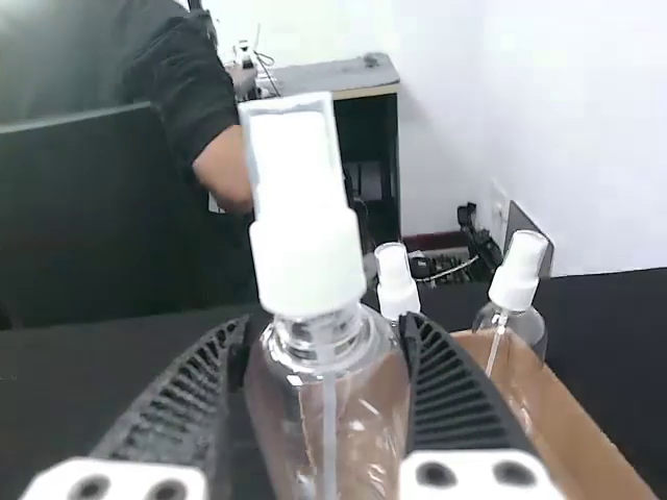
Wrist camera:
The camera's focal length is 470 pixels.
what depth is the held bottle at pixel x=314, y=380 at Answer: 4.3 in
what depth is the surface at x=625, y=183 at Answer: 29.3 in
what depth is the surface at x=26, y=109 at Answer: 24.9 in
